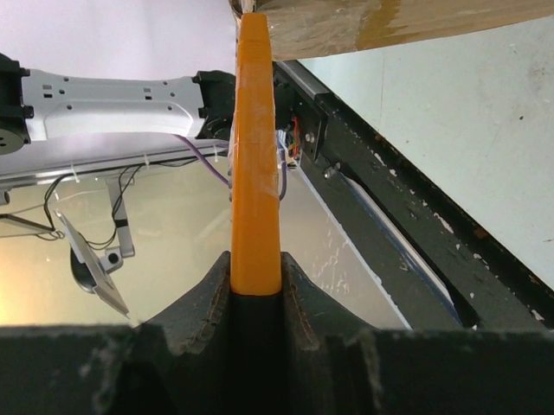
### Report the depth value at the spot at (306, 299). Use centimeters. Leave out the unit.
9.0

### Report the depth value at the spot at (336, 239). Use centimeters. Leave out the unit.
49.5

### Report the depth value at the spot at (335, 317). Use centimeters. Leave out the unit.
7.8

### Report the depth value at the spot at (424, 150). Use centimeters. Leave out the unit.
32.4

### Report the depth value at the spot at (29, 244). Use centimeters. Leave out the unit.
106.9

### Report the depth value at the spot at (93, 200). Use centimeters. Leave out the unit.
86.4

